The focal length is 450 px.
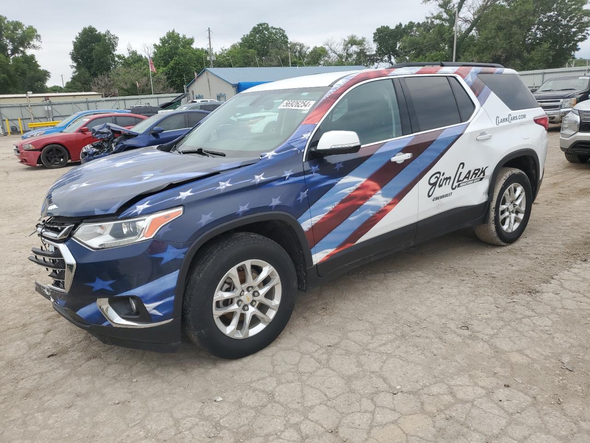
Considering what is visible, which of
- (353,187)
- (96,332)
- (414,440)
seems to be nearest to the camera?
(414,440)

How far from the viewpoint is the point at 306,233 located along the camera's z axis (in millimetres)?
3172

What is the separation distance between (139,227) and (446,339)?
2.18 metres

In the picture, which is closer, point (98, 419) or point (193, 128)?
point (98, 419)

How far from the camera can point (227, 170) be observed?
9.52 ft

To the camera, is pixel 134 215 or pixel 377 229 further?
pixel 377 229

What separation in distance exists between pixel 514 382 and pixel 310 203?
1.67 m

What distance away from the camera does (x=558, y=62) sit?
166ft

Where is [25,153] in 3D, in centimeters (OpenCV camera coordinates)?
(-760, -191, 1280)

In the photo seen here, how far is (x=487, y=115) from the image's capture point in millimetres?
4309

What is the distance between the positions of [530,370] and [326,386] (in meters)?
1.26

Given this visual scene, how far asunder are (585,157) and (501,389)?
8.48 m

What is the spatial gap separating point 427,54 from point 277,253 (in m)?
61.7

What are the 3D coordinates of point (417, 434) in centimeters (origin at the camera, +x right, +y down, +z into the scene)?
(63, 109, 232)

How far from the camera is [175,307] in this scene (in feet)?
8.79

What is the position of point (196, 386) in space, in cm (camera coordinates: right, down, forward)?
(-61, 102, 282)

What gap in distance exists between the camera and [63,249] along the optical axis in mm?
2664

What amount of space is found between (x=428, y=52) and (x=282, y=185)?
62.2m

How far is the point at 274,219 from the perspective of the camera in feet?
9.81

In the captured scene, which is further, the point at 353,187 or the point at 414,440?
the point at 353,187

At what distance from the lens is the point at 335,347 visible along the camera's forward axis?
315cm

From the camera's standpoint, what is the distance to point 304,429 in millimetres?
2404

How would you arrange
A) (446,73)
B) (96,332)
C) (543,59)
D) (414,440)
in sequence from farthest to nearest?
(543,59) > (446,73) > (96,332) > (414,440)
